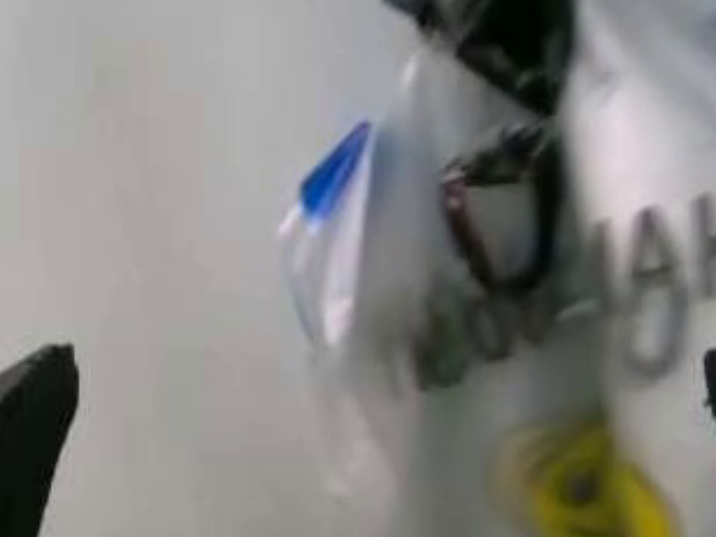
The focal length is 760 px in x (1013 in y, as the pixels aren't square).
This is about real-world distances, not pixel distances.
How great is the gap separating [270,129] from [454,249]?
13.6 centimetres

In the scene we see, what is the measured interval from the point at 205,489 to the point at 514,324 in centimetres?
28.8

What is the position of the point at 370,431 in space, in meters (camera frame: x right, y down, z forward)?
(0.007, 0.073, 0.450)

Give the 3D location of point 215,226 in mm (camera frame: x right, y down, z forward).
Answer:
(-97, -21, 512)

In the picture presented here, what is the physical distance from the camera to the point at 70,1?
0.527 meters

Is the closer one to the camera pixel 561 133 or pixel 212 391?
pixel 561 133

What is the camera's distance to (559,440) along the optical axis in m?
0.398

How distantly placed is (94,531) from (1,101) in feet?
0.955

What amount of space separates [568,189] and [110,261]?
1.173 ft

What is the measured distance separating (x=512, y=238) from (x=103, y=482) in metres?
0.423

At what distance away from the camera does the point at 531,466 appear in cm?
40.9

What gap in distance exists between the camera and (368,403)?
44.9 centimetres

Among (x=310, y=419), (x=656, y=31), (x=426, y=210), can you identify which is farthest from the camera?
(x=310, y=419)

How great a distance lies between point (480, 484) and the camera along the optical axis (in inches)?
16.75

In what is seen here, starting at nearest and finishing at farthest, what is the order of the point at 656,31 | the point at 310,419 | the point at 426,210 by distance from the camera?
1. the point at 656,31
2. the point at 426,210
3. the point at 310,419

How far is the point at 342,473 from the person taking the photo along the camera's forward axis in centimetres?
46.6

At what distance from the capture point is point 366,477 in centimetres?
45.7

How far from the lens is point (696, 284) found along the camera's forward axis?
297mm

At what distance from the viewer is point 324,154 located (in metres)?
0.459

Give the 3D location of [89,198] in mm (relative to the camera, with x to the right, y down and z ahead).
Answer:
(-203, -40, 564)

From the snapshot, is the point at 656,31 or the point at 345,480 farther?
the point at 345,480

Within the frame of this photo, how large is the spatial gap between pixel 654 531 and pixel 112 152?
40.5 centimetres

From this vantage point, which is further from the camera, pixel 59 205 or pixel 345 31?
pixel 59 205
